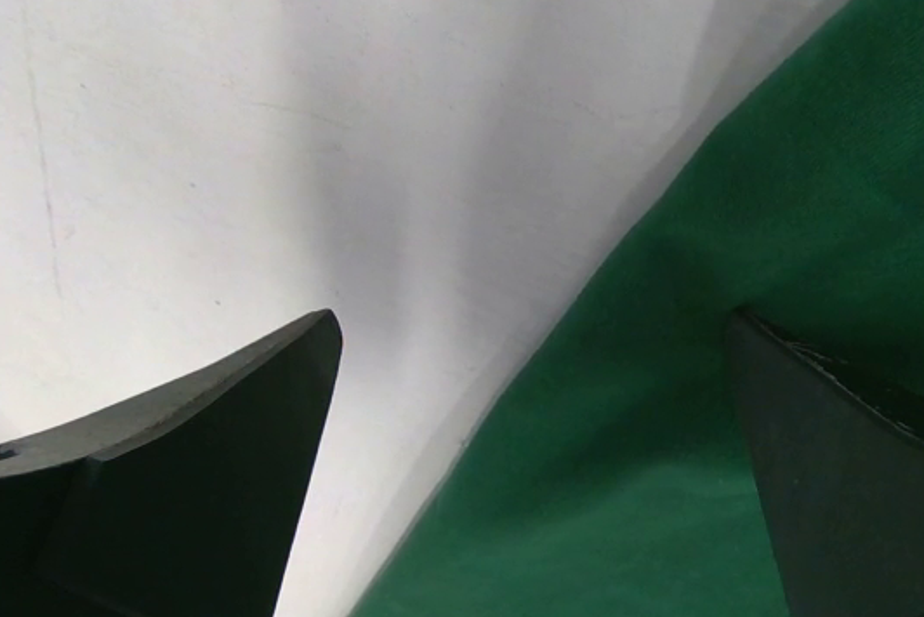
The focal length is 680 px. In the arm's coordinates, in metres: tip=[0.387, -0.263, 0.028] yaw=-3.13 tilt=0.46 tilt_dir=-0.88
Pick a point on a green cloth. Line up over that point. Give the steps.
Green cloth: pixel (890, 199)
Going straight down, the gripper lands at: (546, 296)
Offset right in the image ≈ 0.064 m
Offset up in the image ≈ 0.038 m
Image right, in the arm's axes = (cos(yaw), sin(yaw)) = (cos(-3.13), sin(-3.13)) = (-1.000, -0.012)
Image up, in the arm's axes = (-sin(yaw), cos(yaw)) = (0.012, -1.000)
Move = offset right × image right + offset up × image up = 0.064 × (-1.000, -0.012) + 0.038 × (0.012, -1.000) = (-0.064, -0.039) m
Goal = tip + move = (0.387, -0.263) + (-0.064, -0.039) = (0.323, -0.302) m
Distance to move = √((-0.064)² + (-0.039)²) = 0.075 m
Lined up to begin with (within 0.02 m)? 0.075 ≥ 0.02, so no
